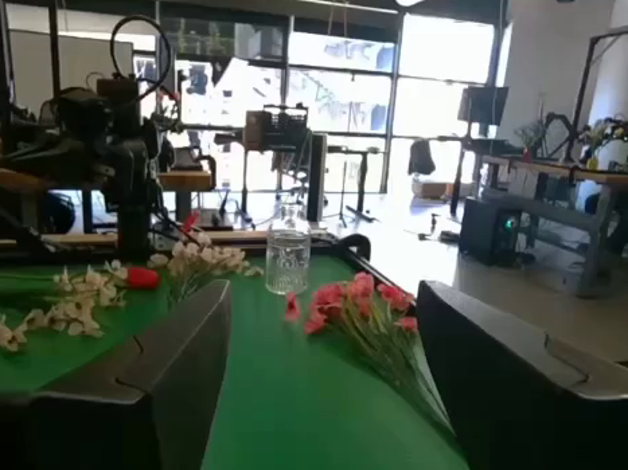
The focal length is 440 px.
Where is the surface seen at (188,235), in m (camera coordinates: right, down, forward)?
(-0.222, 0.001, 0.764)

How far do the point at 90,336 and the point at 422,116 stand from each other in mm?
5191

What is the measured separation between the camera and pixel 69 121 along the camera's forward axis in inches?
21.02

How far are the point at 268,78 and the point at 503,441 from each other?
484.4 centimetres

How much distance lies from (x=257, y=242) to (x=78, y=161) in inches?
15.02

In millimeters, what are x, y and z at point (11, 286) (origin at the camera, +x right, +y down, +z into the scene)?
(-424, 73, 588)

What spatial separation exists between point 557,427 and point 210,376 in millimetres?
58

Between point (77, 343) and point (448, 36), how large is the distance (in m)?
5.522

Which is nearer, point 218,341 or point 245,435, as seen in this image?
point 218,341

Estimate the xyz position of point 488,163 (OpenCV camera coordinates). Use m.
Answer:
(1.543, -0.639, 3.928)

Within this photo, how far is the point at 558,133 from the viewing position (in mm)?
4063

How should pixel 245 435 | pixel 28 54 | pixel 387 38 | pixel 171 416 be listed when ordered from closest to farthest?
pixel 171 416 < pixel 245 435 < pixel 28 54 < pixel 387 38

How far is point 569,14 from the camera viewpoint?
4651 millimetres

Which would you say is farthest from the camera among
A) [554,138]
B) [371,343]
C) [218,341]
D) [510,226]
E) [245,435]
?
[554,138]

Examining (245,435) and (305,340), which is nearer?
(245,435)

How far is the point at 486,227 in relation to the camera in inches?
143.69

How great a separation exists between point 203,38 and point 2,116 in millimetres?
3091

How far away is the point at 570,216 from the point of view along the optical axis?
10.457ft

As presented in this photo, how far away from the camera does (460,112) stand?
4.213 metres

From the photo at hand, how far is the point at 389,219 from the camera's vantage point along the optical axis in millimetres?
4854

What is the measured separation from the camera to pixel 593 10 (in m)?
4.587

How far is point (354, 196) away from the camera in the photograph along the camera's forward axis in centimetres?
506.8

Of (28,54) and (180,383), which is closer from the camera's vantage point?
(180,383)
